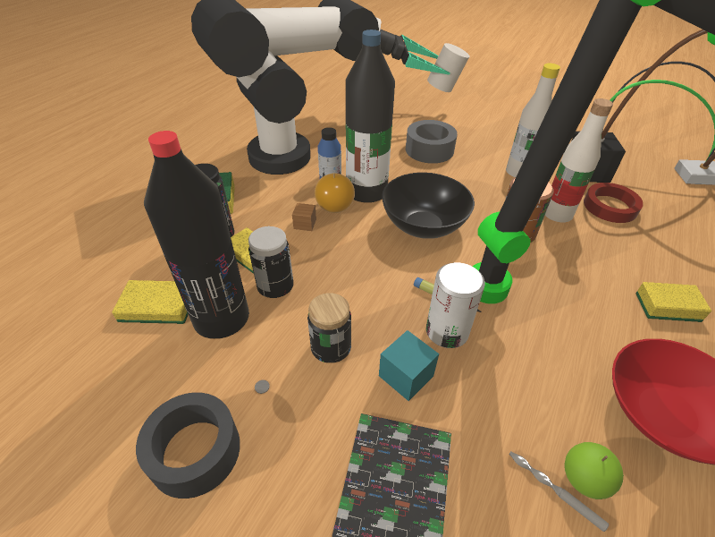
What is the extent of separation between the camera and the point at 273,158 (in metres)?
0.973

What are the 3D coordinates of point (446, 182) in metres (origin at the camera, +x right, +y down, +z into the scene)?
(0.176, -0.171, 0.886)

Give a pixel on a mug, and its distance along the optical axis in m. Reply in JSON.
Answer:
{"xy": [450, 63], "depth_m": 1.062}

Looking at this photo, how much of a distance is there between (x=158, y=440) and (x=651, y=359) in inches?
26.31

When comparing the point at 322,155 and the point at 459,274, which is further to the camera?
the point at 322,155

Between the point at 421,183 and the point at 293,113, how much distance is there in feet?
0.978

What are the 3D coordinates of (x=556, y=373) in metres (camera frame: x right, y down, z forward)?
(0.286, 0.151, 0.644)

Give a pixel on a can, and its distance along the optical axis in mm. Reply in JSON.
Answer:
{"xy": [454, 304], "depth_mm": 599}

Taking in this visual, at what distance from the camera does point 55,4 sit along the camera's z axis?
72.47 inches

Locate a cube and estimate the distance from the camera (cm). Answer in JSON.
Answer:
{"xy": [304, 217], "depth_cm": 83.6}

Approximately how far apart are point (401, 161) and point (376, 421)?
641 millimetres

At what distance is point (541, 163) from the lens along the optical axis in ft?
1.879

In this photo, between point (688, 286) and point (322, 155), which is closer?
point (688, 286)

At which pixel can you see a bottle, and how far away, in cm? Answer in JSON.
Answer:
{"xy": [532, 118], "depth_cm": 89.8}

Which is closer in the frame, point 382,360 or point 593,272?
point 382,360

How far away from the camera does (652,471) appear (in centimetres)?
54.9

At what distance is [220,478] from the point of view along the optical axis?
1.728 feet

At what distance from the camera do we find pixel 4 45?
1.520m

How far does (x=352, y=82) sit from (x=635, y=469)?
69.7cm

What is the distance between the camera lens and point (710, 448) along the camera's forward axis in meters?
0.557

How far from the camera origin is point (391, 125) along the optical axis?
832 mm
